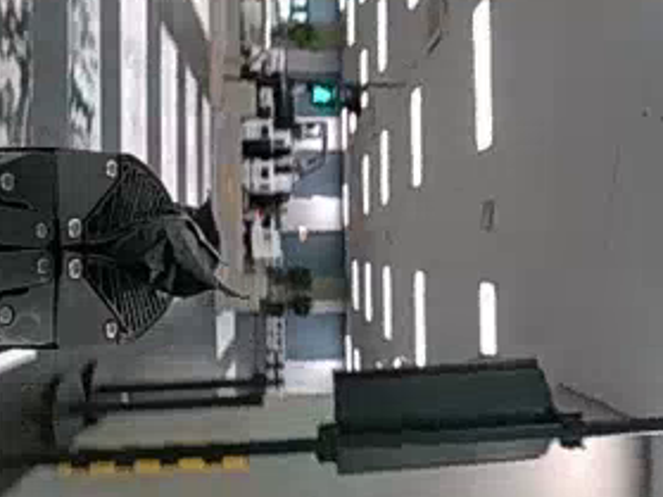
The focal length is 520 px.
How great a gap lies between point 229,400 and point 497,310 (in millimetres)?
2624

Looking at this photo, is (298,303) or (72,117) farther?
(298,303)

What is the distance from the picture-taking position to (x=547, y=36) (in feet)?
10.671

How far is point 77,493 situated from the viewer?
7.129 ft

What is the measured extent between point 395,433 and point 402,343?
599.5cm

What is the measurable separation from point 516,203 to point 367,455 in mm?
2722

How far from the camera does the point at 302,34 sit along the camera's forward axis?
1048.3 cm

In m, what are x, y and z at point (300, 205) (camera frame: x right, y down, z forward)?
(-0.639, -0.888, 10.723)

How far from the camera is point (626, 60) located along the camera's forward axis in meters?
2.503

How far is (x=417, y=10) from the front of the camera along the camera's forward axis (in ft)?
21.021

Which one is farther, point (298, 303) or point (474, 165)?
point (298, 303)

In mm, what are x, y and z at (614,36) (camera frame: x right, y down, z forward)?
(1448, -1084, 2596)

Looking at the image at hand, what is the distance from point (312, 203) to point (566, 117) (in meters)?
7.882

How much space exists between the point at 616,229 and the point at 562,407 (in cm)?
106.4

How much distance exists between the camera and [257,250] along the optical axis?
8668 millimetres

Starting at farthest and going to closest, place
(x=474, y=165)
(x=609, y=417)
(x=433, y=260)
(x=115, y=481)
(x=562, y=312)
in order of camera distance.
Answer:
1. (x=433, y=260)
2. (x=474, y=165)
3. (x=562, y=312)
4. (x=609, y=417)
5. (x=115, y=481)

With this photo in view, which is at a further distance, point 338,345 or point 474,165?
point 338,345

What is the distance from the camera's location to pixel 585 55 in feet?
9.345

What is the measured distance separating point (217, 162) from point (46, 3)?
14.399 feet

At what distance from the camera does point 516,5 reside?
366.8 centimetres

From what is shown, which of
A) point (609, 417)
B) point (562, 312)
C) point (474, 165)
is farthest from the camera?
point (474, 165)

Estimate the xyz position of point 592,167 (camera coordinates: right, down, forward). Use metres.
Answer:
(1.439, -0.445, 2.804)

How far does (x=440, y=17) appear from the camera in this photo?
549.5 cm
